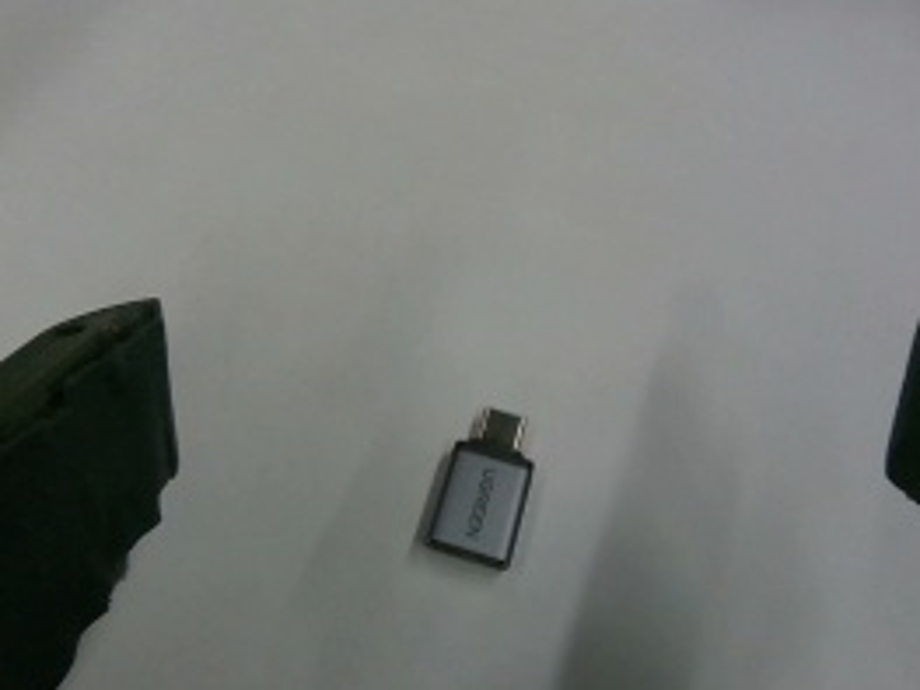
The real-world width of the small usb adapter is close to 14mm.
